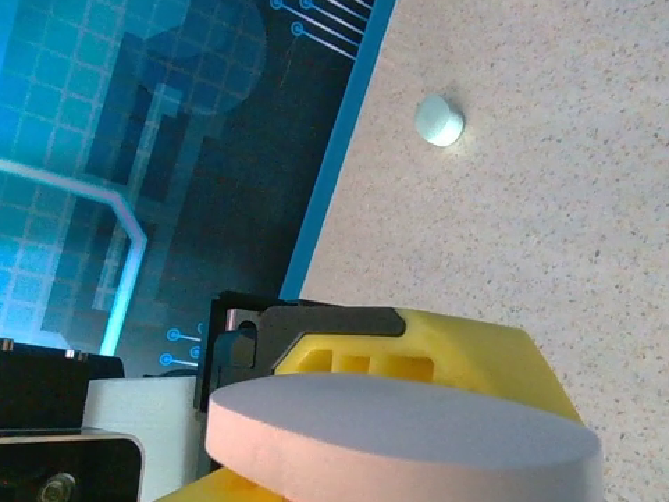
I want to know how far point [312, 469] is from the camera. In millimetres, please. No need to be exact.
60
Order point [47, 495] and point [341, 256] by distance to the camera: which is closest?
point [47, 495]
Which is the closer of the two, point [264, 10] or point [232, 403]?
point [232, 403]
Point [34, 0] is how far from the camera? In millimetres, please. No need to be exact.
599
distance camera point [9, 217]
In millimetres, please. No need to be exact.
619
